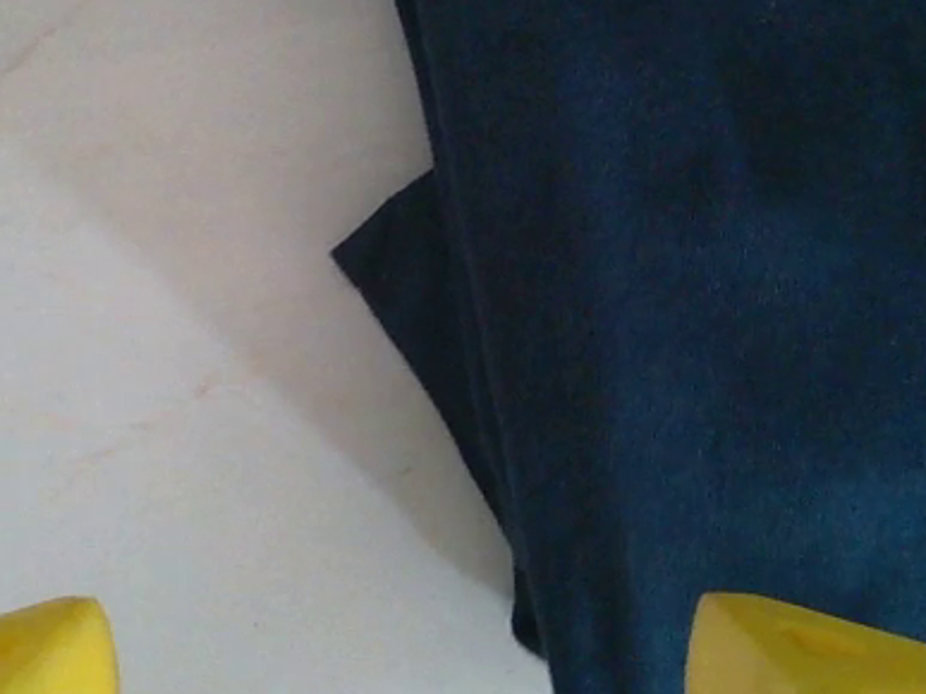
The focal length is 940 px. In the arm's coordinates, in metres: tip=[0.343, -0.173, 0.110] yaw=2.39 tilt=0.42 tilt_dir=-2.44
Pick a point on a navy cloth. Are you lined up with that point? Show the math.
Navy cloth: at (757, 285)
Going straight down, the gripper lands at: (373, 462)
Error right in the picture ≈ 0.061 m
Error up in the picture ≈ 0.035 m
Picture right, in the arm's axes = (cos(yaw), sin(yaw)) = (cos(2.39), sin(2.39)) = (-0.731, 0.683)
Picture up, in the arm's axes = (-sin(yaw), cos(yaw)) = (-0.683, -0.731)
Move = error right · picture right + error up · picture up = 0.061 · (-0.731, 0.683) + 0.035 · (-0.683, -0.731) = (-0.068, 0.016) m
New position = tip + move = (0.343, -0.173) + (-0.068, 0.016) = (0.275, -0.157) m
Distance to move = √((-0.068)² + 0.016²) = 0.070 m
Lined up (within 0.02 m)? 0.070 ≥ 0.02, so no
